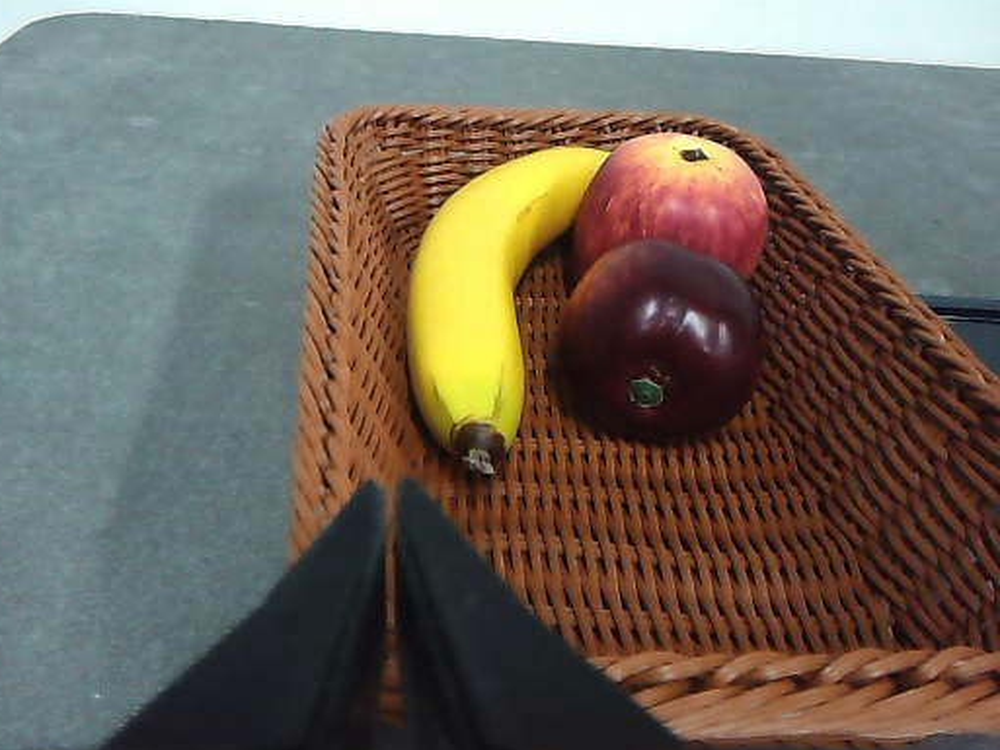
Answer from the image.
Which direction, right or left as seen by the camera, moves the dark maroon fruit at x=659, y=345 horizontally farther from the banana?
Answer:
right
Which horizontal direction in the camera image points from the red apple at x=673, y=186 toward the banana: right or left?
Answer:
left
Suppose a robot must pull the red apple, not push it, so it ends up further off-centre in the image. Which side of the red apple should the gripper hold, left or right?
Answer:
right
